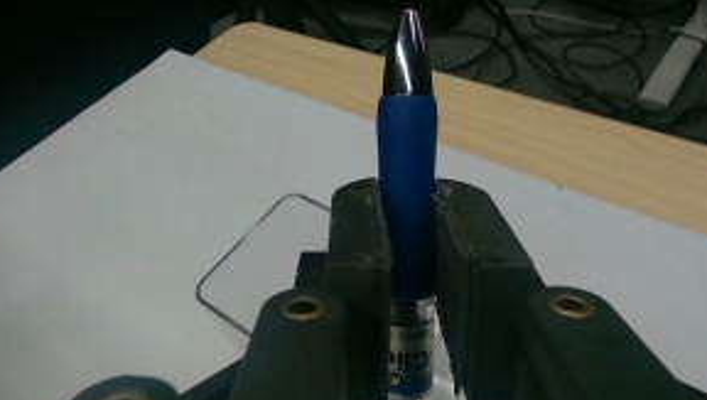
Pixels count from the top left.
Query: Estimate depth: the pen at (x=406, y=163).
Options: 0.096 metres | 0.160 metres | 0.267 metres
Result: 0.096 metres
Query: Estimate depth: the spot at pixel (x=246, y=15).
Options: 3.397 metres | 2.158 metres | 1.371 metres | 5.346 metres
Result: 1.371 metres
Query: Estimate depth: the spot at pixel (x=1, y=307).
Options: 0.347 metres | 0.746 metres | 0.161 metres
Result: 0.347 metres
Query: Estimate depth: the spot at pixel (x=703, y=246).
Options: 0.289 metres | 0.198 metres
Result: 0.289 metres
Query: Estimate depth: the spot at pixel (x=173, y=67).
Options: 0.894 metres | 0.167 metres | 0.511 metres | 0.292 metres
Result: 0.511 metres
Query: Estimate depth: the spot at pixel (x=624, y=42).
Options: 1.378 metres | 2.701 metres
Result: 1.378 metres
